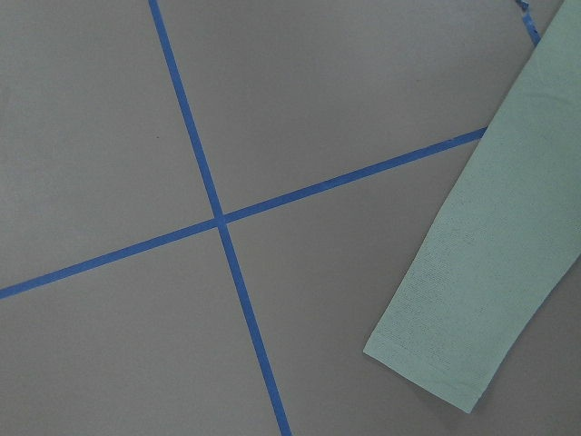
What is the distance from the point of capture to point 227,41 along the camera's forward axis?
0.488 m

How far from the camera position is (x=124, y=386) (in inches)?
17.18

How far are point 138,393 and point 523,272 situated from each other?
1.363 feet

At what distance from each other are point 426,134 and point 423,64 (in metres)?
0.083

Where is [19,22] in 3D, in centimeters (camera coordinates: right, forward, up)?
(-32.6, 50.4, 23.8)

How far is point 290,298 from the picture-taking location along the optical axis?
0.443m

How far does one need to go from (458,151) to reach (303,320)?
0.247m

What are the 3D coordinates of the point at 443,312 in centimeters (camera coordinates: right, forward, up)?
(15.6, 43.2, -9.4)

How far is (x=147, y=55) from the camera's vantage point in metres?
0.490

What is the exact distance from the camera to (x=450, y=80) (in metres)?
0.470

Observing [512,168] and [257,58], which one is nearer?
[512,168]

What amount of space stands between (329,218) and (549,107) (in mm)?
270

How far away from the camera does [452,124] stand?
0.462 m

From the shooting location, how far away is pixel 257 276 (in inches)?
17.61

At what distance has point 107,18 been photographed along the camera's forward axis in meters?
0.499

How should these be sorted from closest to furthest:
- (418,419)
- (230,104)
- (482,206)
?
(418,419) < (482,206) < (230,104)

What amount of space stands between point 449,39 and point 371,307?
0.313 m

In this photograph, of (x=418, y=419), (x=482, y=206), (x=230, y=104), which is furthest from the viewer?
(x=230, y=104)

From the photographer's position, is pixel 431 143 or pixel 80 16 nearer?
pixel 431 143

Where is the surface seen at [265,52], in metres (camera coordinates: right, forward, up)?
(-0.029, 0.484, 0.193)

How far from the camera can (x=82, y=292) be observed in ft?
1.485

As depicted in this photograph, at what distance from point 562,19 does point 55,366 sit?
674 mm
